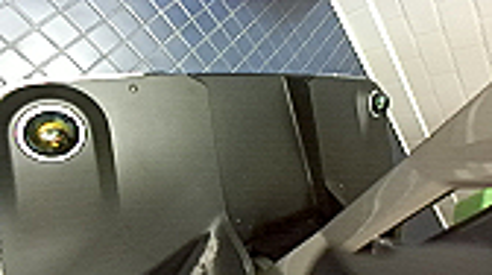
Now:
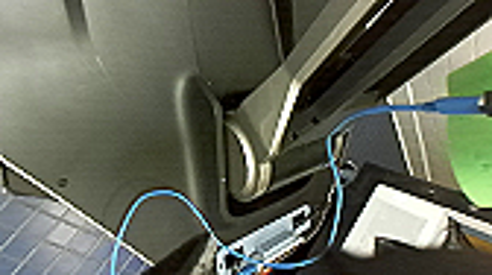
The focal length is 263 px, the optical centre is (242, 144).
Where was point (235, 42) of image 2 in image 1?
[262, 171]
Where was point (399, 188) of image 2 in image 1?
out of view
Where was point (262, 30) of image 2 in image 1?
[287, 154]
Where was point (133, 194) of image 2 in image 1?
out of view
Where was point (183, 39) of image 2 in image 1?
[211, 187]
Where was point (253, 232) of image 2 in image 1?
out of view
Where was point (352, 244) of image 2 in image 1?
out of view
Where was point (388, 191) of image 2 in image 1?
out of view
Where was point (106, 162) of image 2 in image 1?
out of view
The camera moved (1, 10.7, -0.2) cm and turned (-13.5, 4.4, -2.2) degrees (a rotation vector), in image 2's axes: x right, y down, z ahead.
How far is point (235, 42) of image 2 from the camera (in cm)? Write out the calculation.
Match in image 1: (262, 171)
Lens distortion: small
Without the rotation = (262, 171) rotated by (13.5, -4.4, 2.2) degrees = (242, 109)
Disparity in y = 109 - 42 = 67 px
Pixels from centre = 109 - 144 = -35 px
Depth = (focal length * move down - pixels from centre * move ahead) / disparity = (263 * 10.7 - (-35) * (-0.2)) / 67 = (2814.1 - 7) / 67 = 2807.1 / 67 = 41.9 cm
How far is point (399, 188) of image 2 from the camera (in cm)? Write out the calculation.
Match in image 1: out of view, so can't triangulate
Estimated depth: about 93.3 cm
